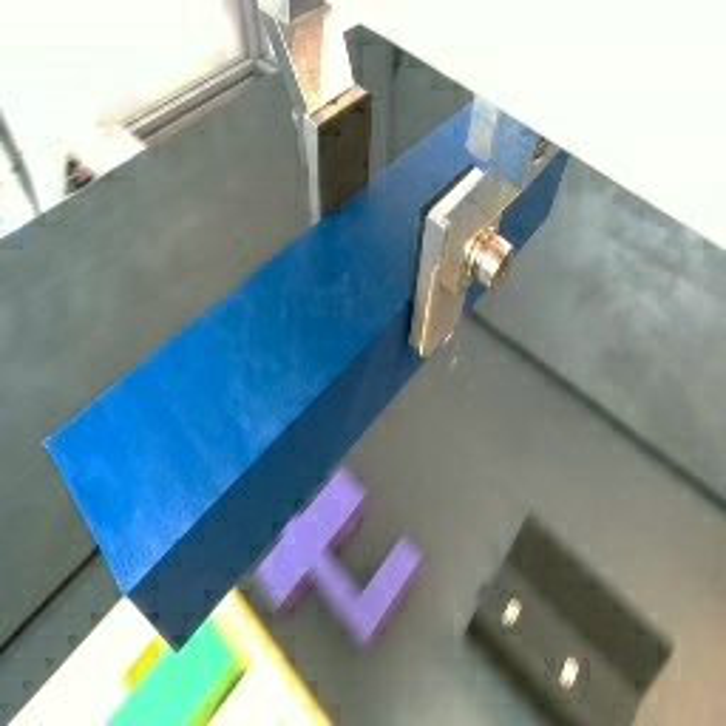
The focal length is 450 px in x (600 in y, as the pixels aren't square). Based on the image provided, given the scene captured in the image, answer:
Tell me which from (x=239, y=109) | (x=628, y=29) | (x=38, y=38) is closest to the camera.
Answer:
(x=628, y=29)

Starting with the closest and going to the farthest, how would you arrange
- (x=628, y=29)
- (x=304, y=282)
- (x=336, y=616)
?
1. (x=628, y=29)
2. (x=304, y=282)
3. (x=336, y=616)

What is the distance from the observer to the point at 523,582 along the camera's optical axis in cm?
37.4

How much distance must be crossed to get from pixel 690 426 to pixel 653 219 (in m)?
0.155

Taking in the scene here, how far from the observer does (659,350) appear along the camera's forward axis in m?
0.433

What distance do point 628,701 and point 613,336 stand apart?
9.97 inches

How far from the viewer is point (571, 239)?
473 mm

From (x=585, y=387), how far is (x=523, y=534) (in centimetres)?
16.4

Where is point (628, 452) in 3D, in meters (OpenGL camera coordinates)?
(0.274, -0.065, -0.440)

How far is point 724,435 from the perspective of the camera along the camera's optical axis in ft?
1.335

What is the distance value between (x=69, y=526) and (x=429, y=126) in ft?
1.672

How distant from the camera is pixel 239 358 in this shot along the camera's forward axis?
128 mm

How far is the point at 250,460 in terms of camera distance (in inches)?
4.39

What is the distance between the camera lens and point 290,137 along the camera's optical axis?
507mm

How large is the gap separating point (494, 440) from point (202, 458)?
385 millimetres

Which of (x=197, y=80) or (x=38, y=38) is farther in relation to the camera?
(x=197, y=80)

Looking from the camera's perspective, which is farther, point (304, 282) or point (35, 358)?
point (35, 358)

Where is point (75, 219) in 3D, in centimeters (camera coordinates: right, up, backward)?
(-24.5, 9.7, -38.6)

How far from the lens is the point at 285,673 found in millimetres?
303

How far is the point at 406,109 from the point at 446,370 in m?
0.271

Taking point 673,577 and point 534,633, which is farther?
point 673,577

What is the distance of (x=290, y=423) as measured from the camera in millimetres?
118

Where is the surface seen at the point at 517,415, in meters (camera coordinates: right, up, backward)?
(0.171, -0.039, -0.464)
